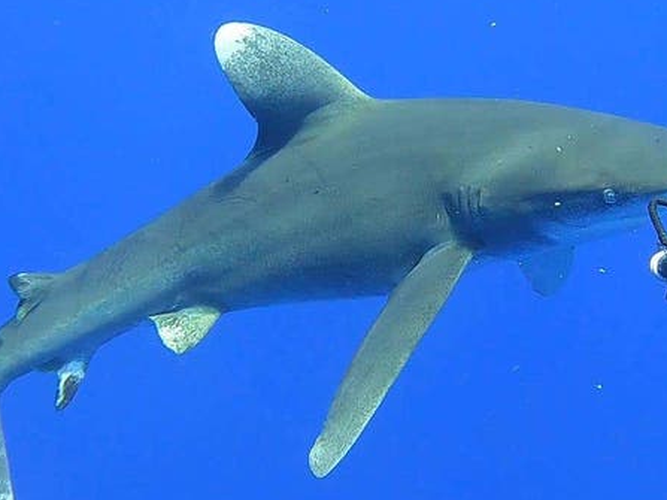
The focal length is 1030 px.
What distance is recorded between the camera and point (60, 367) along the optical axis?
18.0 ft

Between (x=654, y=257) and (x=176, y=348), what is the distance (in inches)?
95.5

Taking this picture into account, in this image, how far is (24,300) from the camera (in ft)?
18.6

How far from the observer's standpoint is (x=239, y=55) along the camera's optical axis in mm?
4967

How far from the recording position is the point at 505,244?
4.82 m

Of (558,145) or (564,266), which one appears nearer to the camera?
(558,145)

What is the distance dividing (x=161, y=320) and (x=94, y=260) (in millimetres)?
552

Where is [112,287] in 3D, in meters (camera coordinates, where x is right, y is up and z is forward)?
(-1.15, -0.19, 5.30)

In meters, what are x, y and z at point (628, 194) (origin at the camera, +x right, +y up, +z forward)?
(1.20, 0.23, 4.25)

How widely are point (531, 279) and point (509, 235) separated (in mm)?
1765

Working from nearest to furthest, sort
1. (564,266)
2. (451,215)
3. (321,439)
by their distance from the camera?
1. (321,439)
2. (451,215)
3. (564,266)

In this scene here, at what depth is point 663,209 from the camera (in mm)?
4796

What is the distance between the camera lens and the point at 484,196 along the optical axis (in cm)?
469

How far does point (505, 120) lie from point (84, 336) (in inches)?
95.5

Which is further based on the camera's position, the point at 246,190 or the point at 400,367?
the point at 246,190

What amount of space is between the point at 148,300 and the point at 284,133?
1.11 meters

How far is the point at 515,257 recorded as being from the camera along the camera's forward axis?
502 cm

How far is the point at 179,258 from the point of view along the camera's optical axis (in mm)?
5222

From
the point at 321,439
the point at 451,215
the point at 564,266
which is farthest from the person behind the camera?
the point at 564,266

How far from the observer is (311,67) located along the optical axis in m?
5.10

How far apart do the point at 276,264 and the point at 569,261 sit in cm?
207

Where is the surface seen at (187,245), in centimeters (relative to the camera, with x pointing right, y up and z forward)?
(-75, 2, 523)

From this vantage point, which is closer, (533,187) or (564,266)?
(533,187)
